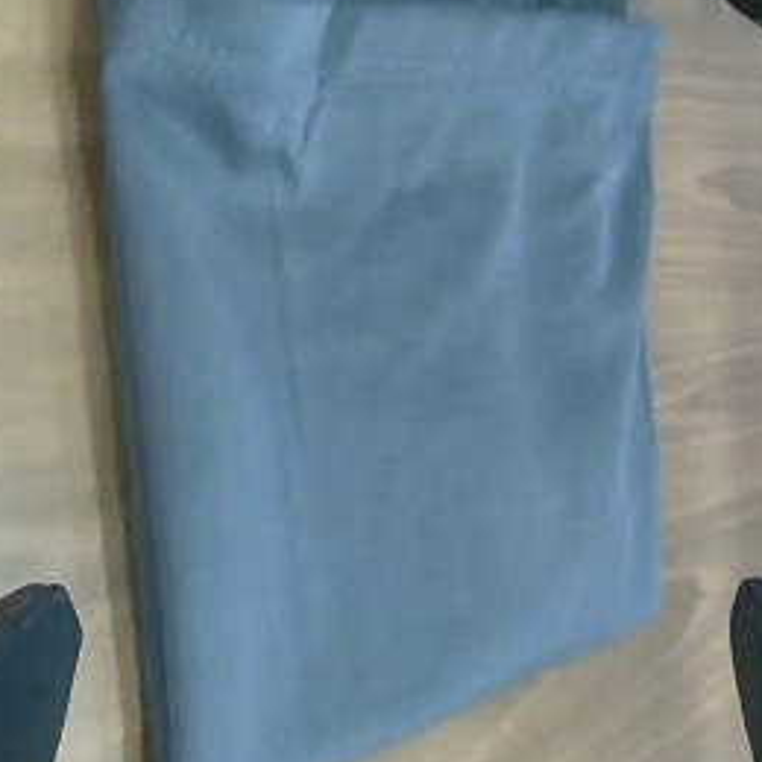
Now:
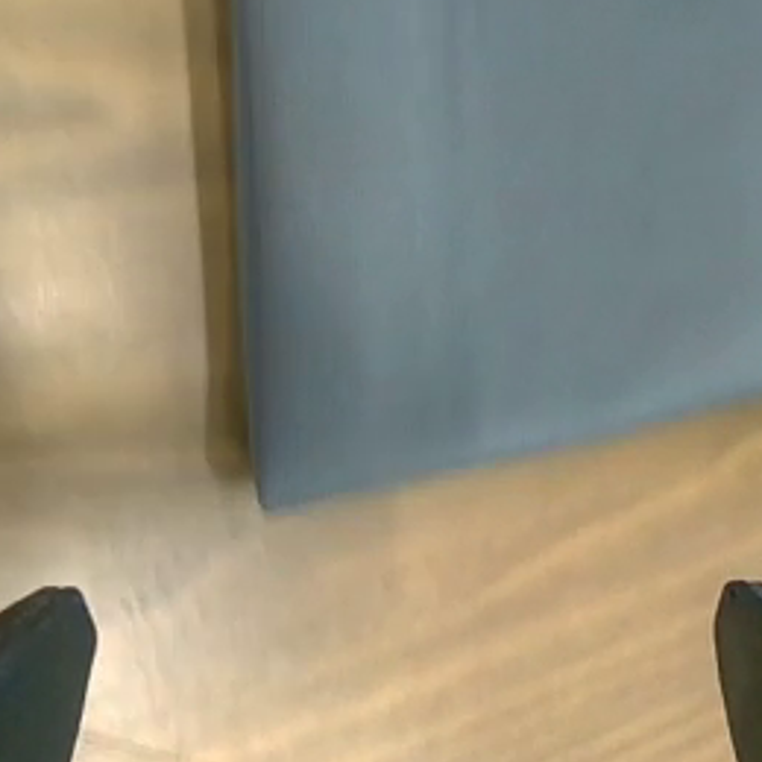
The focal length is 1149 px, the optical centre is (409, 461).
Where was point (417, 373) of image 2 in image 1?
[279, 711]
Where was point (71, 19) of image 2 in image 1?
[21, 502]
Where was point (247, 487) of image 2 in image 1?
out of view
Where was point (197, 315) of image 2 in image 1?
[115, 695]
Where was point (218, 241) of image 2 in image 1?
[127, 638]
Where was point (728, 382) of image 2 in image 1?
[502, 670]
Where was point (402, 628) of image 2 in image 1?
out of view
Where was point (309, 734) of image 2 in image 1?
out of view
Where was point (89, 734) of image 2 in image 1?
out of view
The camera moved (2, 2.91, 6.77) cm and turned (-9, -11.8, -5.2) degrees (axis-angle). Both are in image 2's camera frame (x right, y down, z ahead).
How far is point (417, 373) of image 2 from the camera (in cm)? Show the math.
Match in image 1: (279, 711)
Lens distortion: small
Corrected for the turn = (279, 711) rotated by (9, 11.8, 5.2) degrees = (503, 524)
Disparity in y = 524 − 373 = 151 px
Pixels from centre = 524 − 461 = 63 px
Depth = (focal length × move down − pixels from centre × move ahead) ÷ disparity = (1149 × 2.91 − 63 × 6.77) ÷ 151 = (3343.59 − 426.51) ÷ 151 = 2917.08 ÷ 151 = 19.3 cm
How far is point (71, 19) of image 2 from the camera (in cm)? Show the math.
Match in image 1: (21, 502)
Lens distortion: small
Corrected for the turn = (21, 502) rotated by (9, 11.8, 5.2) degrees = (275, 299)
Disparity in y = 299 − 19 = 280 px
Pixels from centre = 299 − 461 = -162 px
Depth = (focal length × move down − pixels from centre × move ahead) ÷ disparity = (1149 × 2.91 − (-162) × 6.77) ÷ 280 = (3343.59 − (-1096.74)) ÷ 280 = 4440.33 ÷ 280 = 15.9 cm
